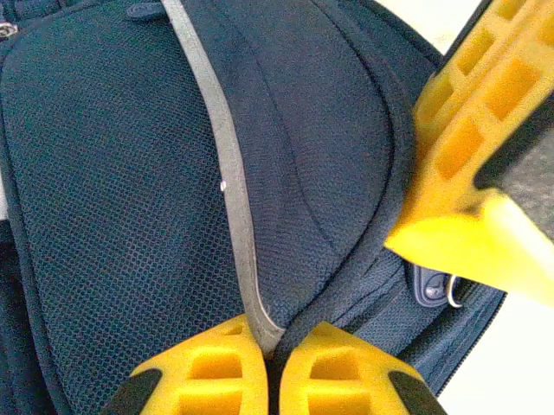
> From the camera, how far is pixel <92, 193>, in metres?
0.140 m
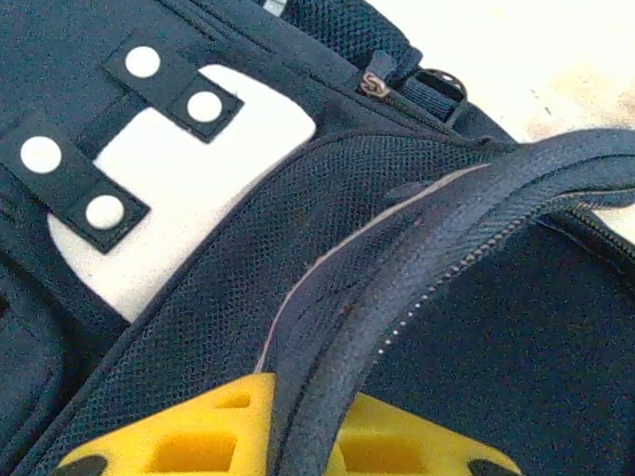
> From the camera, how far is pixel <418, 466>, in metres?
0.068 m
